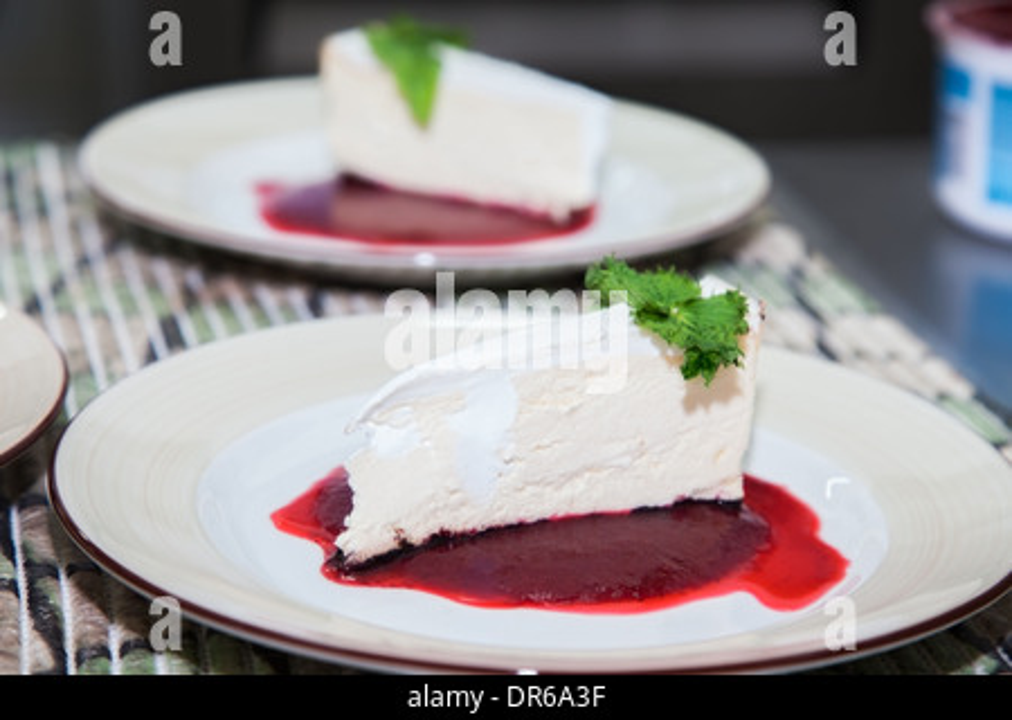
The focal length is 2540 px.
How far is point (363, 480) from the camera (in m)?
0.578
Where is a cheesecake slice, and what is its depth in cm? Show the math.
Pixel: (545, 433)
Opposite edges: (351, 478), (752, 383)
Span in pixels = √((752 - 351)² + (478 - 383)²) = 412 px
Real span ≈ 9.6 cm
Depth = focal length × real span / span in pixels = 2540 × 9.6 / 412 = 59.2 cm
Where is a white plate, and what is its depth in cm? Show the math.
Pixel: (284, 140)
Opposite edges: (82, 167), (756, 201)
Span in pixels = √((756 - 82)² + (201 - 167)²) = 675 px
Real span ≈ 22.5 cm
Depth = focal length × real span / span in pixels = 2540 × 22.5 / 675 = 84.7 cm
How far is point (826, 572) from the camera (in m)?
0.573
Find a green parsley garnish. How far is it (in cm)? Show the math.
Pixel: (678, 313)
Opposite edges: (592, 266), (741, 352)
Span in pixels = √((741 - 592)² + (352 - 266)²) = 172 px
Real span ≈ 3.9 cm
Depth = focal length × real span / span in pixels = 2540 × 3.9 / 172 = 57.6 cm
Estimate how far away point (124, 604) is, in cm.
56.9
